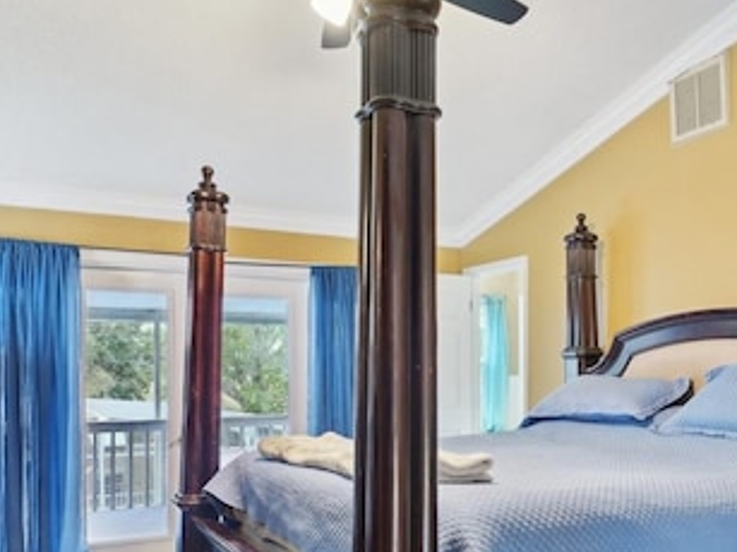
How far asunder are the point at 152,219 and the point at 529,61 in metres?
2.46

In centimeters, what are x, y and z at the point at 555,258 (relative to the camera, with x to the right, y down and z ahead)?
(121, -11, 476)

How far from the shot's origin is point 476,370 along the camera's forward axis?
5422 millimetres

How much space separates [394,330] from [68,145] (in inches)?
129

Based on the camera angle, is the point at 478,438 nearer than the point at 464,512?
No

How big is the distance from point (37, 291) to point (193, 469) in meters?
1.82

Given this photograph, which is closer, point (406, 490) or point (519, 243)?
point (406, 490)

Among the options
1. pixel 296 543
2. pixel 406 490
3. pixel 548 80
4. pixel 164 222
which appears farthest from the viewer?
pixel 164 222

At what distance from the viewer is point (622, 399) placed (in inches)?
136

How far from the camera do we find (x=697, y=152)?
12.4 ft

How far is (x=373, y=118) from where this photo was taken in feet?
4.93

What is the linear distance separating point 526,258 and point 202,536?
9.63ft

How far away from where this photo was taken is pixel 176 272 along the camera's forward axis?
4822 millimetres

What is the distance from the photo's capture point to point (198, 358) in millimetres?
3199

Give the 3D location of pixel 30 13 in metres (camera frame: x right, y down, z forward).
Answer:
(-1.32, -1.02, 3.27)

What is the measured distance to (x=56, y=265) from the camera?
447 cm

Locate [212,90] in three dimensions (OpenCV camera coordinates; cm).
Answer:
(-73, -88, 385)

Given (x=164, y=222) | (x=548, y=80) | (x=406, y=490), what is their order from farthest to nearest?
(x=164, y=222) > (x=548, y=80) > (x=406, y=490)

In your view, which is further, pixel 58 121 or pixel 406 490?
pixel 58 121

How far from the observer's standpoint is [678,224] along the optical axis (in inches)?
152

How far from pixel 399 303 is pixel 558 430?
2210 millimetres

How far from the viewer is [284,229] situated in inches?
202

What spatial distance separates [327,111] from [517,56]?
40.5 inches
